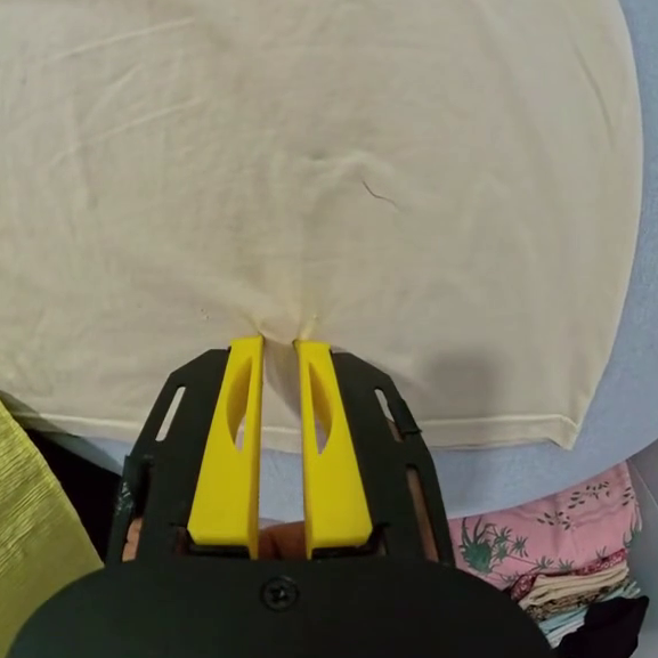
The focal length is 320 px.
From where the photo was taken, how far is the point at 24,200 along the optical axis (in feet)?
0.512

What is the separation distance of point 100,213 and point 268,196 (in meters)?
0.115

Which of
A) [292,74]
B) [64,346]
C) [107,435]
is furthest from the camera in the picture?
[107,435]

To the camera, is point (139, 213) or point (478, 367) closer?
point (139, 213)

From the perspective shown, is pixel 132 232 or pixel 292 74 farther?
pixel 132 232

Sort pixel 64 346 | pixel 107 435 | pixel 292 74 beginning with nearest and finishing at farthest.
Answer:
1. pixel 292 74
2. pixel 64 346
3. pixel 107 435

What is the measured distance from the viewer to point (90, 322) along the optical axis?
0.204m

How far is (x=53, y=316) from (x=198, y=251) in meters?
0.154

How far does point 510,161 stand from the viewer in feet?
0.521

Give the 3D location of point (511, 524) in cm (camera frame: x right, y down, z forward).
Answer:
(60.9, 60.2, 81.2)

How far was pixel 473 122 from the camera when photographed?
0.493 feet

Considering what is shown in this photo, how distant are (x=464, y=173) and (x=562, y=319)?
0.132 metres

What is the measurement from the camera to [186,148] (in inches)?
6.09

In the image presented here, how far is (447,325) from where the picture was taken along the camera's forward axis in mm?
208

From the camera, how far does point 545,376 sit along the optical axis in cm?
22.9

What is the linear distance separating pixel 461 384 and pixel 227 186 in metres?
0.212

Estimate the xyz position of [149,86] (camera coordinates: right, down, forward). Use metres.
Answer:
(-0.098, -0.145, 0.136)

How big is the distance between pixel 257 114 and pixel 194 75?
1.78 inches

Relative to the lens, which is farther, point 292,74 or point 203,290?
point 203,290

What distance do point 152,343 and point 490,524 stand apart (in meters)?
1.097

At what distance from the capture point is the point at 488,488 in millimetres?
302

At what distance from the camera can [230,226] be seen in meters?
0.177

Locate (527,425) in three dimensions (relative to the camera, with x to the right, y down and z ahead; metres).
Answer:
(0.185, 0.084, 0.254)
